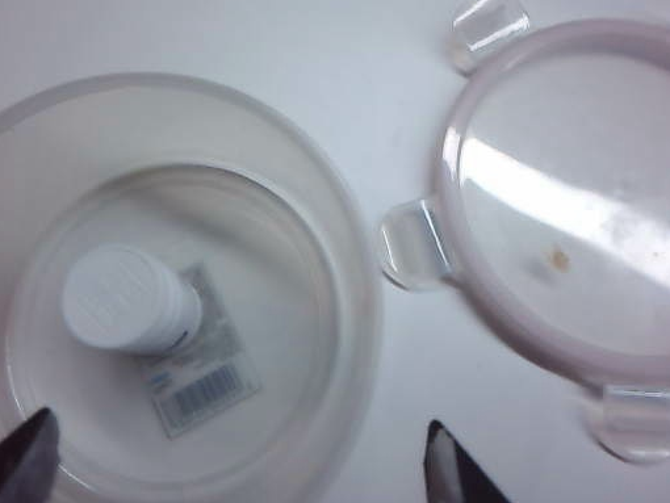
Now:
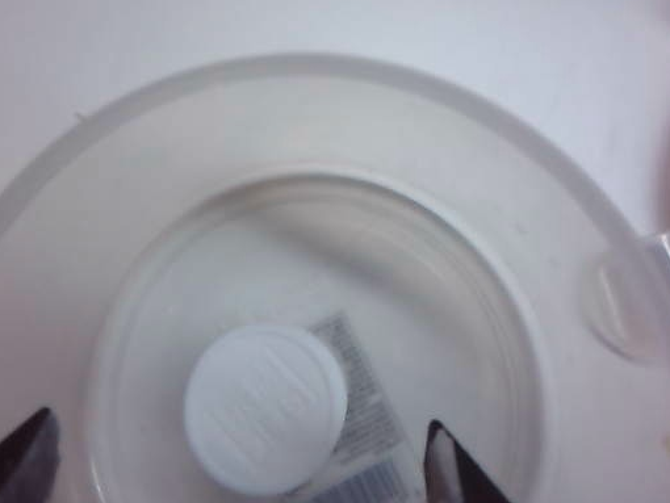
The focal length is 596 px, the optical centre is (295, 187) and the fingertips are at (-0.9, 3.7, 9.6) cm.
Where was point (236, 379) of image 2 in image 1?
[96, 277]
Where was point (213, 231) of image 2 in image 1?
[110, 206]
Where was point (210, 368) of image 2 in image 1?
[80, 271]
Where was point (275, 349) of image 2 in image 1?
[123, 260]
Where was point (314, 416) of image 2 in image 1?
[146, 301]
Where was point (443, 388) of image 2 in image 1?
[273, 312]
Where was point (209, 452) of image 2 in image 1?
[76, 323]
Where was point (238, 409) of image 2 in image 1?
[96, 295]
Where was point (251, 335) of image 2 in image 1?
[109, 250]
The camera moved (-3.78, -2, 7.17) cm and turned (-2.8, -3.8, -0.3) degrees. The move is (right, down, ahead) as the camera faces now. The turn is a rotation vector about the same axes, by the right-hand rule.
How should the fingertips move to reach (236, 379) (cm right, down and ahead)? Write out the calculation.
In image 1: (96, 277)
Lens distortion: small
Corrected for the turn = (96, 277) rotated by (2.8, 3.8, 0.3) degrees = (140, 245)
Disparity in y = 245 - 379 = -134 px
Pixels from centre = 245 - 187 = 58 px
Depth = (focal length · move down - pixels from centre · move ahead) / disparity = (596 · (-2) - 58 · 7.17) / (-134) = (-1192 - 415.86) / (-134) = -1607.86 / (-134) = 12.0 cm
Right of the camera = (x - centre x) · depth / focal length = (236 - 295) · 12.0 / 596 = -1.2 cm
Down from the camera = (y - centre y) · depth / focal length = (379 - 187) · 12.0 / 596 = 3.9 cm
From the fingertips = (right, down, depth) - fingertips = (-1.2, 3.9, 12.0) - (-0.9, 3.7, 9.6) = (-0.3, 0.2, 2.4) cm
Between the fingers? no
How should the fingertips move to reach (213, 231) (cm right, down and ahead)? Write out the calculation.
In image 1: (110, 206)
Lens distortion: small
Corrected for the turn = (110, 206) rotated by (2.8, 3.8, 0.3) degrees = (153, 176)
Disparity in x = 153 - 213 = -60 px
Pixels from centre = 153 - 295 = -142 px
Depth = (focal length · move right - pixels from centre · move ahead) / disparity = (596 · (-3.78) - (-142) · 7.17) / (-60) = (-2252.88 - (-1018.14)) / (-60) = -1234.74 / (-60) = 20.6 cm
Right of the camera = (x - centre x) · depth / focal length = (213 - 295) · 20.6 / 596 = -2.8 cm
Down from the camera = (y - centre y) · depth / focal length = (231 - 187) · 20.6 / 596 = 1.5 cm
From the fingertips = (right, down, depth) - fingertips = (-2.8, 1.5, 20.6) - (-0.9, 3.7, 9.6) = (-1.9, -2.2, 11.0) cm
Between the fingers? no
